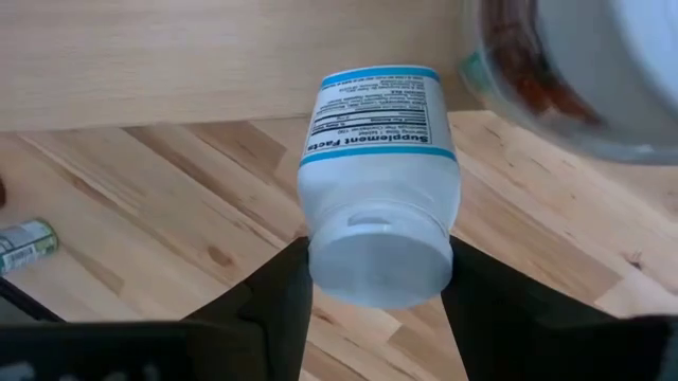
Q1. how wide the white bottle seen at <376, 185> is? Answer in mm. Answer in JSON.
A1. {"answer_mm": 44}

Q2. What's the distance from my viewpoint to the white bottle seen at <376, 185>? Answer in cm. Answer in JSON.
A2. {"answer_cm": 8.6}

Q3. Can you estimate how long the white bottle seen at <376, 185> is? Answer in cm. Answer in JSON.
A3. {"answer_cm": 7.2}

